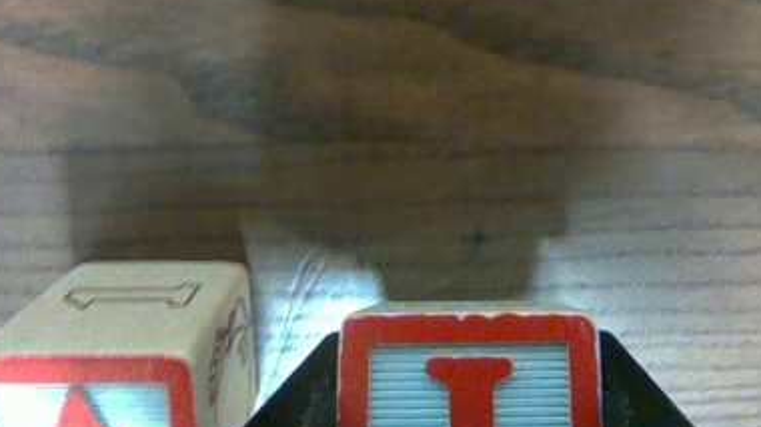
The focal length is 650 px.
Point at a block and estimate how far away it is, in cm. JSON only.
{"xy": [467, 375], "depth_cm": 7.4}
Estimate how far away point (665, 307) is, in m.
0.12
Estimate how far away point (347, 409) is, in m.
0.07
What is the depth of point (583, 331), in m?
0.08
